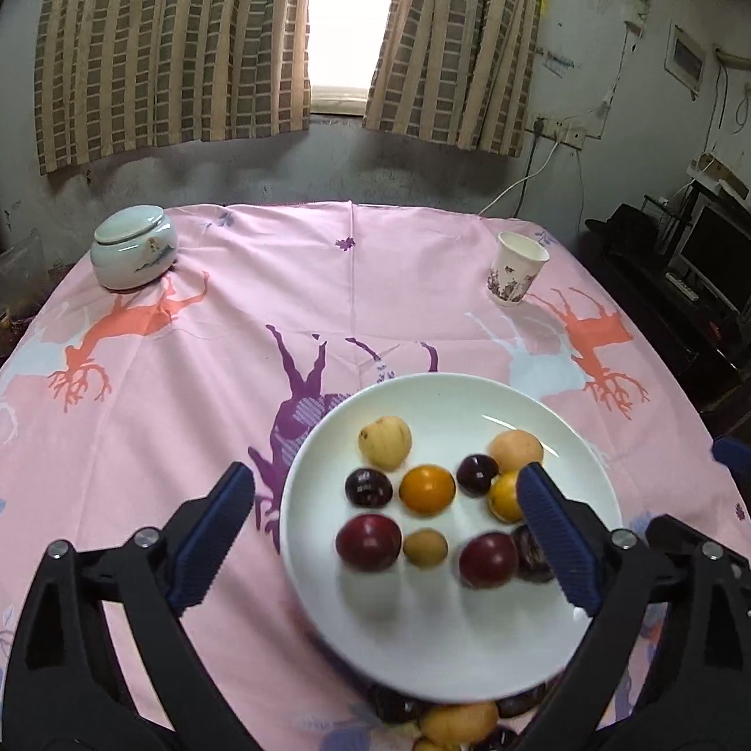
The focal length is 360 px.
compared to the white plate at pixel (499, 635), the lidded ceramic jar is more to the left in this shot.
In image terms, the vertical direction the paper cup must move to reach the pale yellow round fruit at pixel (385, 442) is down.
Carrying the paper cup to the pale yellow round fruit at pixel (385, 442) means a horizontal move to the left in the frame.
